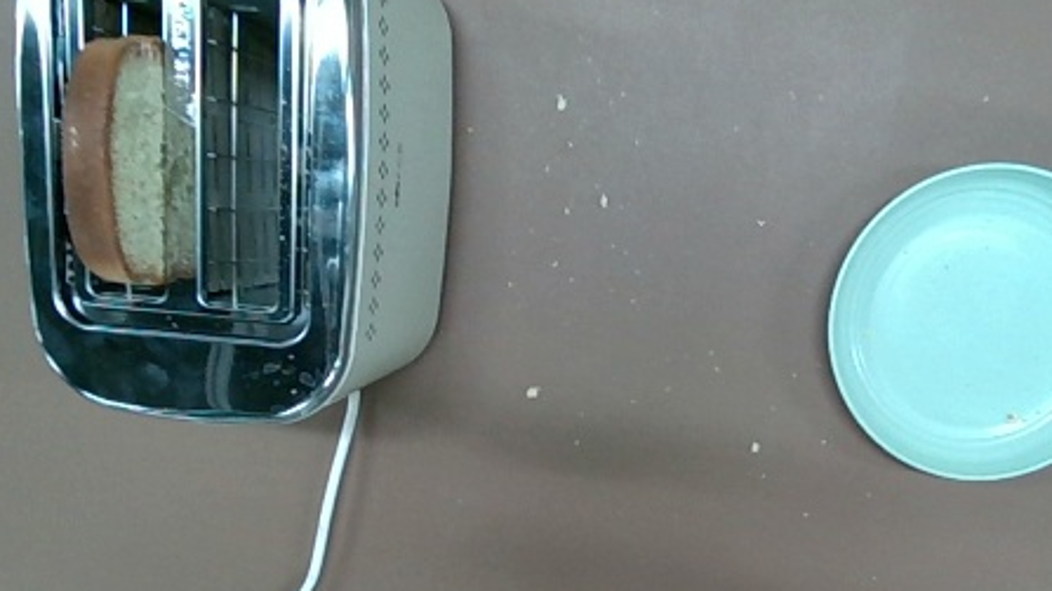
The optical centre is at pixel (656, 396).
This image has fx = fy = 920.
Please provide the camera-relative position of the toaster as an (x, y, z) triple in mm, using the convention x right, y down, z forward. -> -151, -153, 392
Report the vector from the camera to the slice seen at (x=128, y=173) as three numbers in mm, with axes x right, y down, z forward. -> -217, -92, 371
